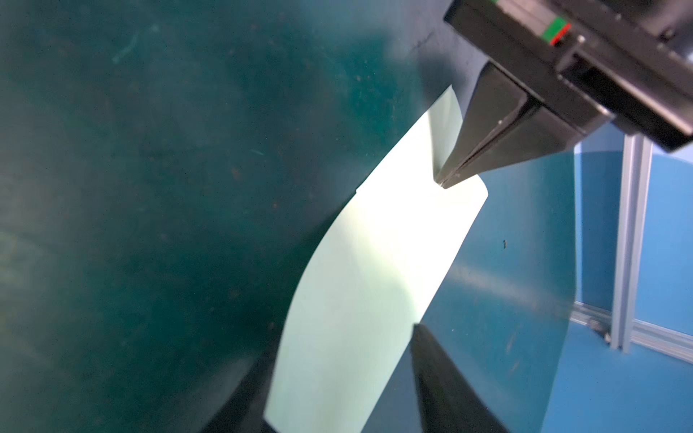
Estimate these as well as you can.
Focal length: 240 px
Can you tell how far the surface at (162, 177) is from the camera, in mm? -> 75 millimeters
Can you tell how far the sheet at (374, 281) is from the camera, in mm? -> 140 millimeters
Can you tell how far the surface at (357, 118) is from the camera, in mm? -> 123 millimeters
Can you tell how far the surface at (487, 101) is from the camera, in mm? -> 120 millimeters
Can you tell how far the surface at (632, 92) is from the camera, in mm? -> 94 millimeters
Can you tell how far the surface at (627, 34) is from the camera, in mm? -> 86 millimeters
